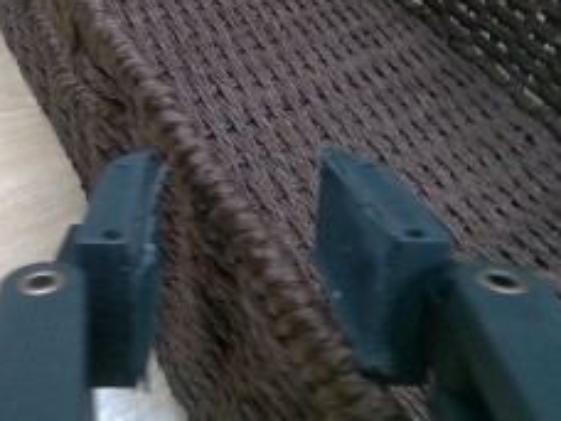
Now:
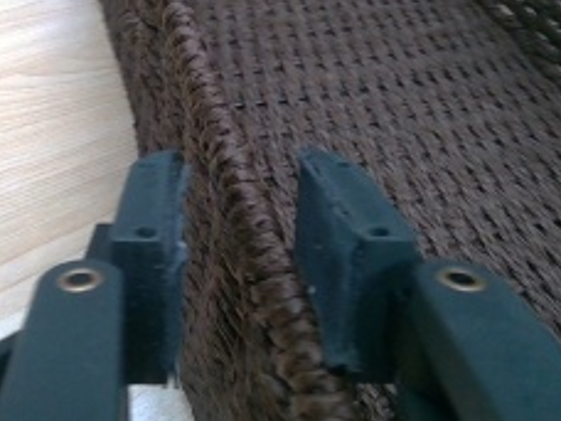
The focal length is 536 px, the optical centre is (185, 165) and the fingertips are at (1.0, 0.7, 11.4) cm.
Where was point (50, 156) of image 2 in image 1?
out of view
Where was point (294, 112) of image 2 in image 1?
[244, 138]
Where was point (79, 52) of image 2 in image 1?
[12, 89]
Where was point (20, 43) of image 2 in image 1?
out of view
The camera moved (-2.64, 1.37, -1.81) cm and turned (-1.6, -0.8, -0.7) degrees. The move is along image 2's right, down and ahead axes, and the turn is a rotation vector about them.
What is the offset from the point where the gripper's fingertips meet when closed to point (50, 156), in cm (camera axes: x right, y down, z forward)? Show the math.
In image 1: out of view, so can't triangulate
Depth ≈ 25.3 cm
Right of the camera = (x - centre x) · depth / focal length = (50 - 185) · 25.3 / 536 = -6.4 cm
Down from the camera = (y - centre y) · depth / focal length = (156 - 165) · 25.3 / 536 = -0.4 cm
From the fingertips = (right, down, depth) - fingertips = (-6.4, -0.4, 25.3) - (1.0, 0.7, 11.4) = (-7.4, -1.1, 13.9) cm
Between the fingers? no
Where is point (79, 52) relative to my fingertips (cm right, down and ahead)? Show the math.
In image 1: (12, 89)
Lens distortion: small
Corrected for the turn = (12, 89) rotated by (1.6, 0.8, 0.7) degrees = (21, 72)
Shift in x = 21 - 79 = -58 px
Pixels from centre = 21 - 185 = -164 px
Depth = (focal length · move right - pixels from centre · move ahead) / shift = (536 · (-2.64) - (-164) · (-1.81)) / (-58) = (-1415.04 - 296.84) / (-58) = -1711.88 / (-58) = 29.5 cm
Right of the camera = (x - centre x) · depth / focal length = (79 - 185) · 29.5 / 536 = -5.8 cm
Down from the camera = (y - centre y) · depth / focal length = (52 - 165) · 29.5 / 536 = -6.2 cm
From the fingertips = (right, down, depth) - fingertips = (-5.8, -6.2, 29.5) - (1.0, 0.7, 11.4) = (-6.8, -6.9, 18.1) cm
Between the fingers? no
